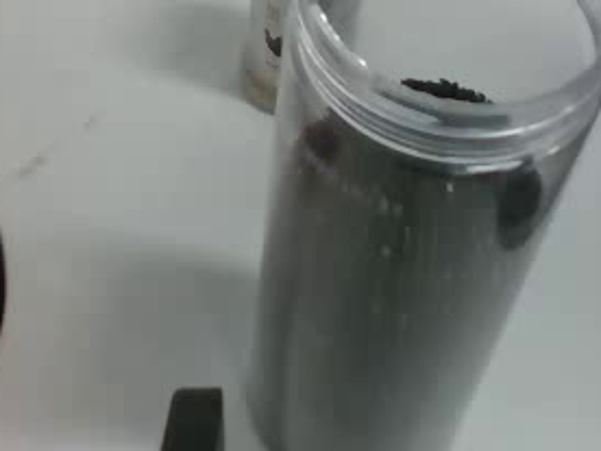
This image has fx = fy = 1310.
Quick one: the spot at pixel (x=216, y=20) or the spot at pixel (x=460, y=388), which is farther out from the camera?
A. the spot at pixel (x=216, y=20)
B. the spot at pixel (x=460, y=388)
A
Depth estimate for the spot at pixel (x=593, y=425), please.
A. 15 in
B. 4 in
C. 10 in
D. 6 in
A
what depth is the spot at pixel (x=107, y=258) at
A. 16 in
B. 34 in
A
How far from the camera would you say the spot at pixel (x=552, y=371) is?
A. 16 in
B. 29 in
A
What's the z-distance of the spot at pixel (x=55, y=162) from the camera?
A. 17 in
B. 30 in
A
